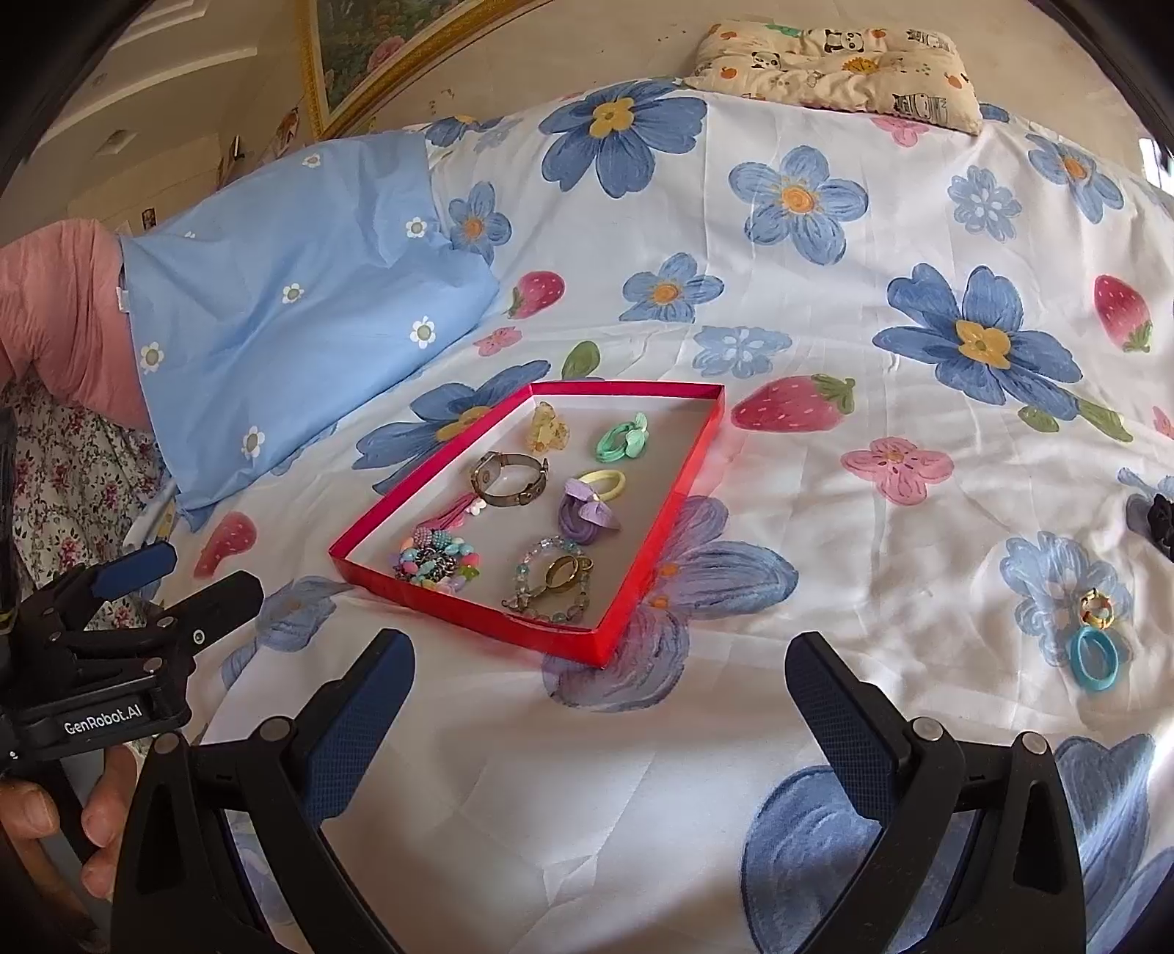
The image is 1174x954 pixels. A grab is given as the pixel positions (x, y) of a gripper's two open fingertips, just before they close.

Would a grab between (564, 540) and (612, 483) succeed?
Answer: Yes

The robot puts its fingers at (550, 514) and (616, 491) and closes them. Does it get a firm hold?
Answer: Yes

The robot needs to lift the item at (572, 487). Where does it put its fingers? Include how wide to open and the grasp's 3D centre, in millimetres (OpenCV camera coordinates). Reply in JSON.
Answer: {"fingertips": [[564, 512], [605, 495]], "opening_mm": 30, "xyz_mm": [-7, 0, 295]}

